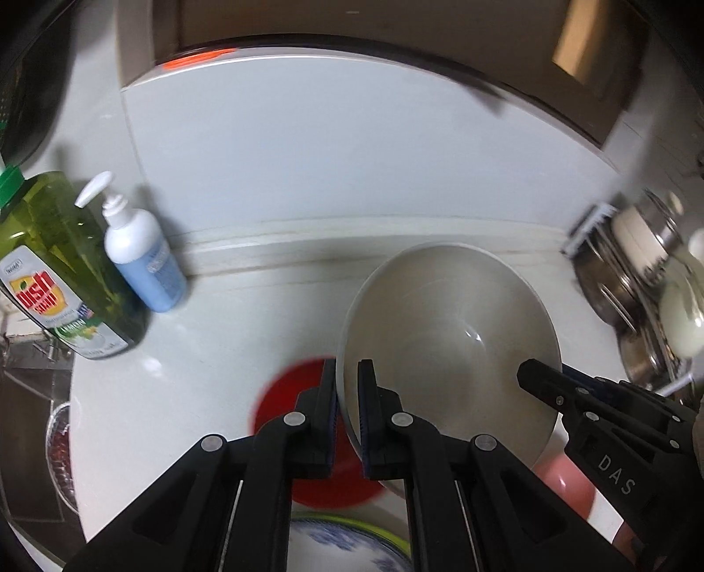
What's the depth to point (390, 528)? Use a full sentence.
The image puts point (390, 528) at a depth of 18.6 cm.
Is the camera more than 11 cm away from point (474, 290)?
yep
Can you tell if point (505, 275) is closer to the camera than point (294, 393)?
yep
How much distance lies between point (474, 290) and point (505, 275), point to point? Use a full sentence.
The actual distance between point (474, 290) and point (505, 275) is close to 2.3 cm.
Find the distance between point (335, 267) and the camera. Use a full sentence.
Point (335, 267) has a depth from the camera of 34.2 cm.
